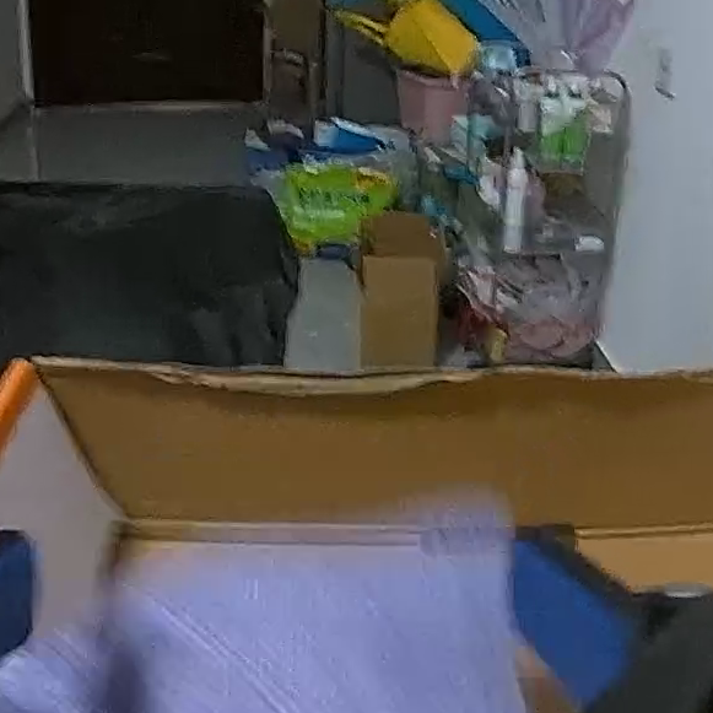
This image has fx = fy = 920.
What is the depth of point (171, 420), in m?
0.30
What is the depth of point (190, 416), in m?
0.30
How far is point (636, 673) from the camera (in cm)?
8.1
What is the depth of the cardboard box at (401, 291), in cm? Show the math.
True size: about 16.8 cm
Endpoints: (361, 291), (439, 291)
Size in the image = 439 - 361 = 78 px
Depth = focal length * true size / size in the image = 920 * 16.8 / 78 = 198.2 cm
